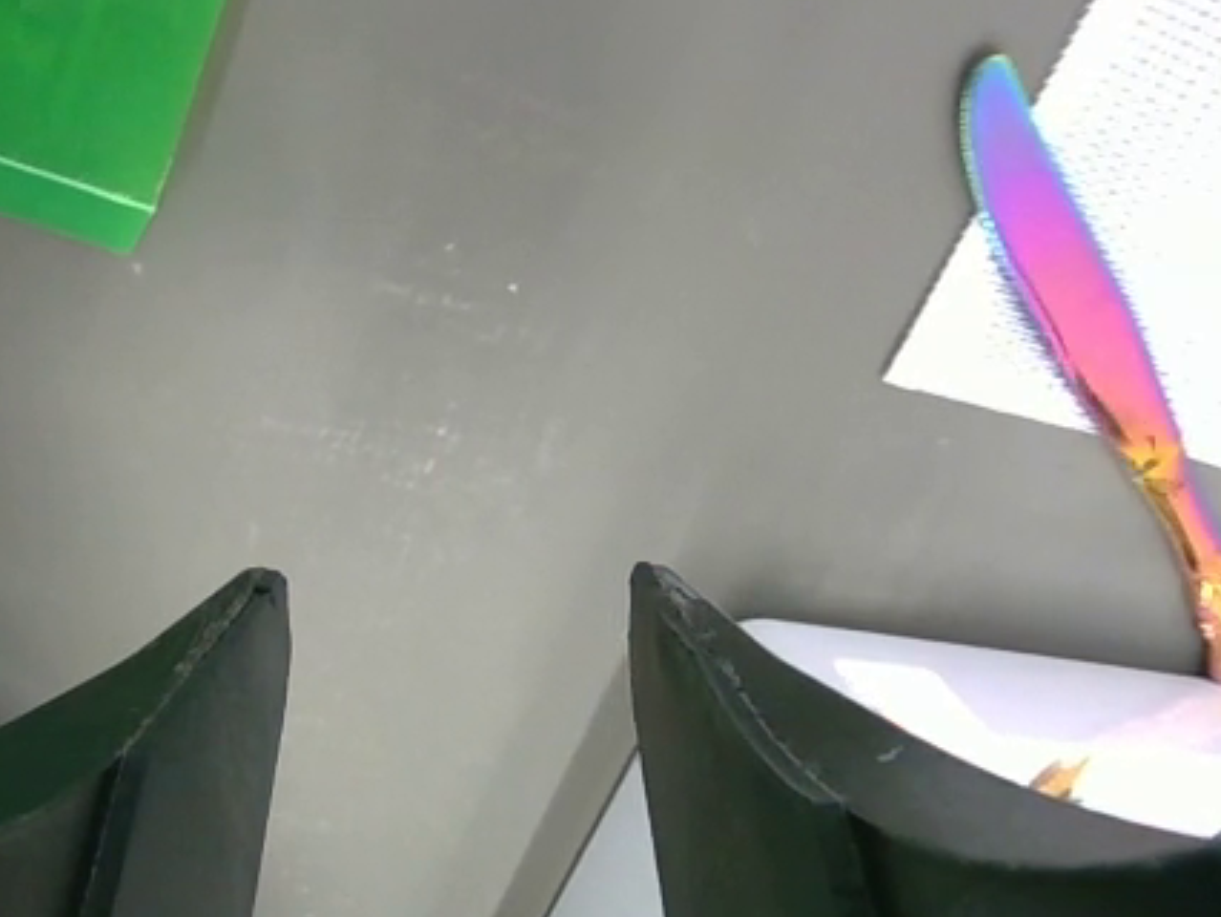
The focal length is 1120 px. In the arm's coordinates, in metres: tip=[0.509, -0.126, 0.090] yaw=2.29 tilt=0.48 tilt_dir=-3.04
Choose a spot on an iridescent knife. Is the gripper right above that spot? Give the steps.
Iridescent knife: at (1067, 287)
Going straight down, the gripper lands at: (355, 396)
Error right in the picture ~ 0.148 m
Error up in the picture ~ 0.007 m
Picture right, in the arm's axes = (cos(yaw), sin(yaw)) = (cos(2.29), sin(2.29)) = (-0.659, 0.752)
Picture up, in the arm's axes = (-sin(yaw), cos(yaw)) = (-0.752, -0.659)
Move = error right * picture right + error up * picture up = 0.148 * (-0.659, 0.752) + 0.007 * (-0.752, -0.659) = (-0.103, 0.107) m
New position = tip + move = (0.509, -0.126) + (-0.103, 0.107) = (0.406, -0.019) m
Length of the move = sqrt((-0.103)**2 + 0.107**2) = 0.149 m
Lined up (within 0.02 m)? 0.149 >= 0.02, so no
